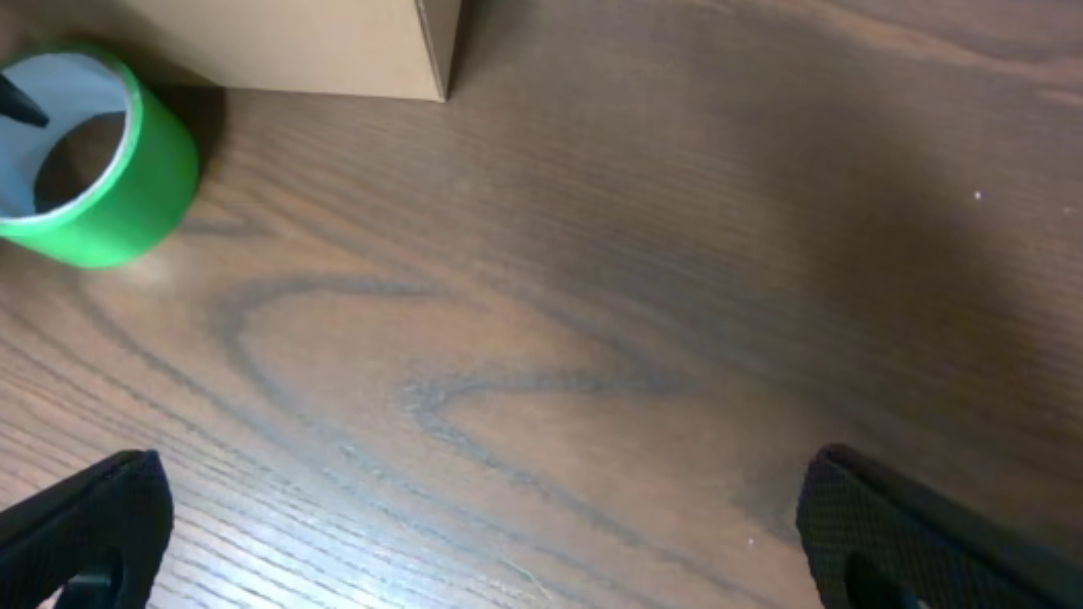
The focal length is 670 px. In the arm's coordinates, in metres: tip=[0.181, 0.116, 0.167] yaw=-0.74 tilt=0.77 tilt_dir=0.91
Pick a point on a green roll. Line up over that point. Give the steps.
Green roll: at (97, 230)
Spot straight below the gripper: (515, 491)
Offset right in the picture ~ -0.171 m
Offset up in the picture ~ 0.100 m
Picture right, in the arm's axes = (cos(yaw), sin(yaw)) = (cos(-0.74), sin(-0.74)) = (0.738, -0.674)
Picture up, in the arm's axes = (-sin(yaw), cos(yaw)) = (0.674, 0.738)
Move = offset right * picture right + offset up * picture up = -0.171 * (0.738, -0.674) + 0.100 * (0.674, 0.738) = (-0.059, 0.189) m
Goal = tip + move = (0.181, 0.116) + (-0.059, 0.189) = (0.122, 0.305) m
Distance to move = sqrt((-0.059)**2 + 0.189**2) = 0.198 m
Lined up already (within 0.02 m)? 0.198 >= 0.02, so no
